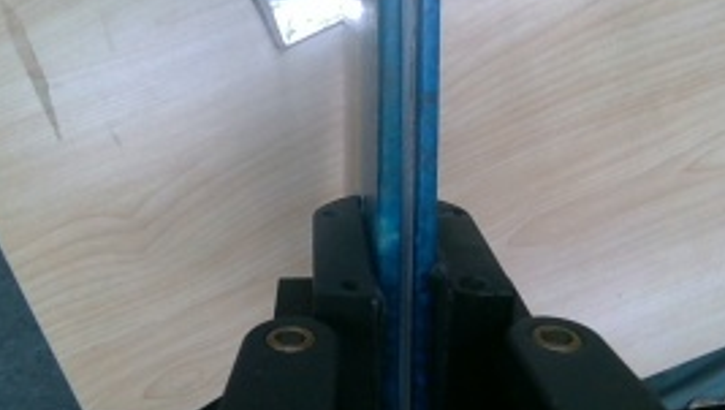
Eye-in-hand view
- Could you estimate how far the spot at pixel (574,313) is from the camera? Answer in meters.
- 0.415 m.
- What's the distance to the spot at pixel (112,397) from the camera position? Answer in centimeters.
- 40.2 cm.
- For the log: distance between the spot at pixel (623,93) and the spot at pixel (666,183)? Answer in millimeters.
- 68 mm.
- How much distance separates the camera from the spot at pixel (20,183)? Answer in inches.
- 15.1 in.
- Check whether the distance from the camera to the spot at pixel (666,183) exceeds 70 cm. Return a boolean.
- False
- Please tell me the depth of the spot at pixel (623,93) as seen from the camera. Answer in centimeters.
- 40.3 cm.
